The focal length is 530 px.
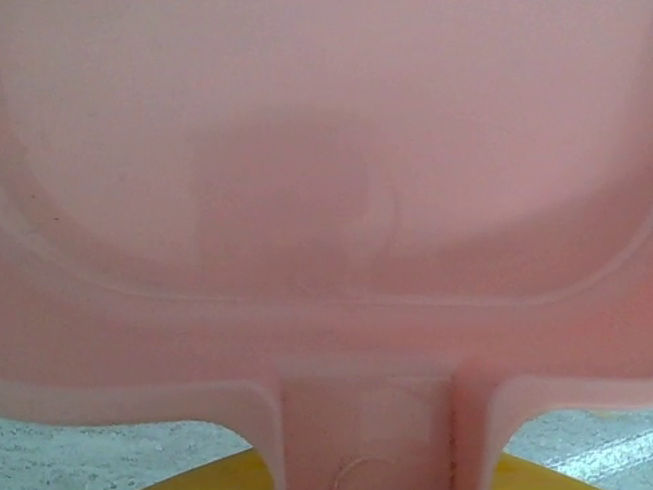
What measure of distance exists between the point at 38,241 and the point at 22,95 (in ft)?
0.076

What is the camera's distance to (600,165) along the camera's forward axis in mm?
90

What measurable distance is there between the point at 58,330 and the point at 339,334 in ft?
0.126

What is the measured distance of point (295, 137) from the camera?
8.9 cm

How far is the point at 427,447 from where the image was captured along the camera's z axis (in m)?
0.061

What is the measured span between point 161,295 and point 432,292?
46mm

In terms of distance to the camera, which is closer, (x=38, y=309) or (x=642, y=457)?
(x=38, y=309)

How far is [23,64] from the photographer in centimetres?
8.7

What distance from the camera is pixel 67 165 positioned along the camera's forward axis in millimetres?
89

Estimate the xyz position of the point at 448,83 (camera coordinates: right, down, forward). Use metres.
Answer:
(0.021, -0.027, 0.089)

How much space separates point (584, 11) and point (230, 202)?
0.068 meters

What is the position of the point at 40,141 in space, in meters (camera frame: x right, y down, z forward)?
(-0.046, -0.017, 0.088)

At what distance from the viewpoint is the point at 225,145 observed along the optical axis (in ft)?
0.292

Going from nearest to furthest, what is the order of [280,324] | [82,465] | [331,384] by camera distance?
[331,384]
[280,324]
[82,465]

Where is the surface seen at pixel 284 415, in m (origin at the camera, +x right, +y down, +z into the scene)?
(-0.005, 0.020, 0.060)

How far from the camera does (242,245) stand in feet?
0.298

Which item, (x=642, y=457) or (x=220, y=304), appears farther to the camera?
(x=642, y=457)

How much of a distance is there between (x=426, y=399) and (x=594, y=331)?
3.3 cm

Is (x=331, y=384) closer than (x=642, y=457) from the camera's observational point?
Yes

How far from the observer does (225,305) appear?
0.089 meters

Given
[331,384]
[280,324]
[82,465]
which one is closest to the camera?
[331,384]

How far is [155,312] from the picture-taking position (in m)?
0.085
